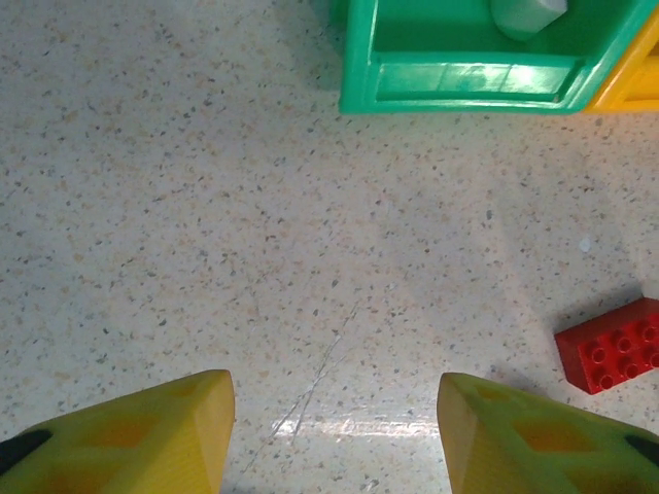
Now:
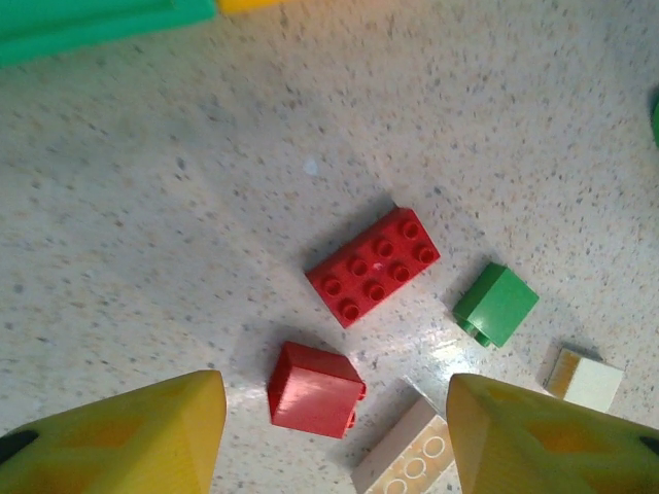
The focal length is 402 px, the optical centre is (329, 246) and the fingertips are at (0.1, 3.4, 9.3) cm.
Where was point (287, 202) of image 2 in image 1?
[559, 268]
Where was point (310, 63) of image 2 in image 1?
[609, 159]
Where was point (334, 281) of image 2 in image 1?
[600, 349]
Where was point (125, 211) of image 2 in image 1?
[434, 241]
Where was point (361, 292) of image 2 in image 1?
[618, 366]
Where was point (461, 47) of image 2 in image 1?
out of view
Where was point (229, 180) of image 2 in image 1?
[520, 238]
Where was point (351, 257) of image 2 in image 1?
[616, 332]
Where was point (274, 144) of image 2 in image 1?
[562, 218]
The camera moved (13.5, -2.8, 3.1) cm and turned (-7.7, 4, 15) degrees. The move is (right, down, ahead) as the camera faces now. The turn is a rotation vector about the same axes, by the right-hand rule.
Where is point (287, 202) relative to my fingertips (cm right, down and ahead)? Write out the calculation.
In image 1: (559, 268)
Lens distortion: small
With the camera's turn undone = (559, 268) rotated by (7.7, -4, -15) degrees = (517, 159)
Parallax in x = 517 - 287 = 230 px
Pixels from centre = 517 - 329 = 188 px
Depth = (focal length · move right - pixels from centre · move ahead) / parallax = (402 · 13.5 - 188 · 3.1) / 230 = (5427 - 582.8) / 230 = 4844.2 / 230 = 21.1 cm
Right of the camera = (x - centre x) · depth / focal length = (287 - 329) · 21.1 / 402 = -2.2 cm
Down from the camera = (y - centre y) · depth / focal length = (202 - 246) · 21.1 / 402 = -2.3 cm
From the fingertips = (right, down, depth) - fingertips = (-2.2, -2.3, 21.1) - (0.1, 3.4, 9.3) = (-2.3, -5.7, 11.8) cm
Between the fingers? no
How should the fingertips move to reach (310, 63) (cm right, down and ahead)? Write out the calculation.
In image 1: (609, 159)
Lens distortion: small
With the camera's turn undone = (609, 159) rotated by (7.7, -4, -15) degrees = (543, 38)
Parallax in x = 543 - 310 = 233 px
Pixels from centre = 543 - 329 = 214 px
Depth = (focal length · move right - pixels from centre · move ahead) / parallax = (402 · 13.5 - 214 · 3.1) / 233 = (5427 - 663.4) / 233 = 4763.6 / 233 = 20.4 cm
Right of the camera = (x - centre x) · depth / focal length = (310 - 329) · 20.4 / 402 = -1.0 cm
Down from the camera = (y - centre y) · depth / focal length = (63 - 246) · 20.4 / 402 = -9.3 cm
From the fingertips = (right, down, depth) - fingertips = (-1.0, -9.3, 20.4) - (0.1, 3.4, 9.3) = (-1.1, -12.7, 11.1) cm
Between the fingers? no
